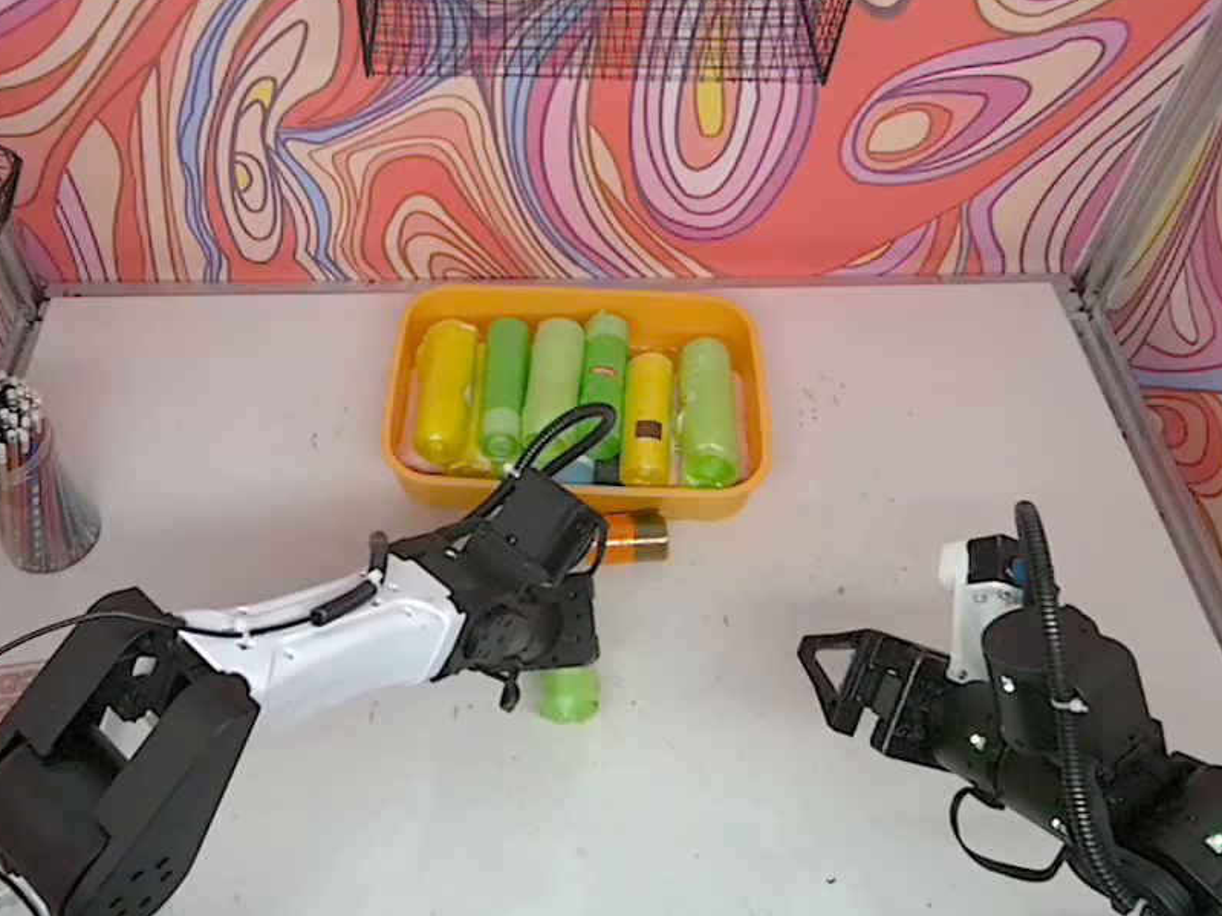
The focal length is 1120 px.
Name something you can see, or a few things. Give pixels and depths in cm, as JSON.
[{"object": "yellow trash bag roll", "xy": [445, 376], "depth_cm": 104.2}, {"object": "green yellow trash bag roll", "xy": [647, 448], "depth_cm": 99.0}]
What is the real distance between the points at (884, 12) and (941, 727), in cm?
66.1
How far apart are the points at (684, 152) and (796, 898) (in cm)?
69.4
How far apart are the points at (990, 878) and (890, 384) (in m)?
0.593
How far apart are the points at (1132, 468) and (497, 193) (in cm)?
68.3
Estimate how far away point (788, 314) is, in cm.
117.5
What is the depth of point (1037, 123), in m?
1.117
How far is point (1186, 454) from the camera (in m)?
1.122
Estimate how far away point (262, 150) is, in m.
1.133
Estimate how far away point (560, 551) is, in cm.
74.3
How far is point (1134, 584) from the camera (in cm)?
100.6
